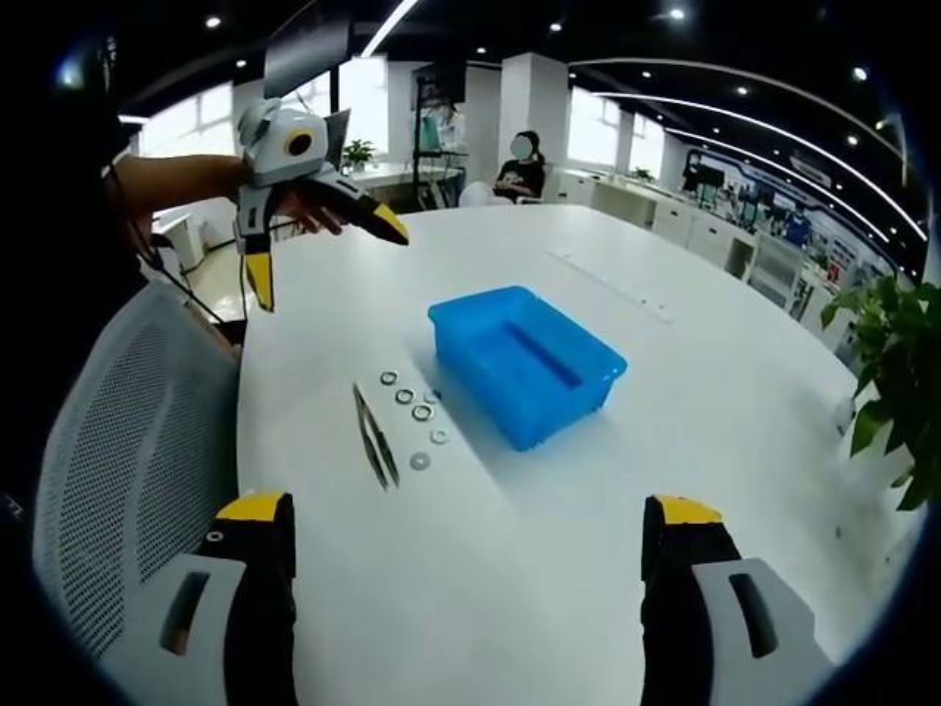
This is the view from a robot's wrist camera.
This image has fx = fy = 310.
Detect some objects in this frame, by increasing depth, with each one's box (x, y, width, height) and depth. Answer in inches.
1. metal washer: [410, 452, 21, 19]; 9.1 in
2. metal tweezers: [353, 384, 47, 106]; 10.4 in
3. metal washer: [412, 403, 22, 19]; 10.7 in
4. blue plastic bin: [428, 287, 200, 163]; 12.5 in
5. white cabinet: [688, 216, 47, 53]; 69.9 in
6. white cabinet: [651, 203, 42, 44]; 81.4 in
7. green leafy plant: [343, 140, 32, 29]; 97.2 in
8. white cabinet: [551, 172, 43, 34]; 118.0 in

